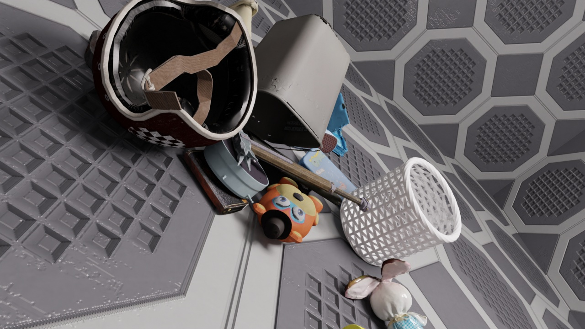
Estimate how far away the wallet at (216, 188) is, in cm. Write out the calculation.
Endpoints: (184, 151), (237, 211)
Physical span ≈ 13.5 cm
Span in the image = √((237 − 184)² + (211 − 151)²) = 80 px
Focal length ≈ 420 px
Depth = focal length × physical span / span in the image = 420 × 13.5 / 80 = 70.9 cm
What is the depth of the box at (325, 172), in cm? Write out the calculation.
Endpoints: (304, 155), (356, 188)
Physical span ≈ 15.3 cm
Span in the image = √((356 − 304)² + (188 − 155)²) = 62 px
Depth = focal length × physical span / span in the image = 420 × 15.3 / 62 = 103.6 cm
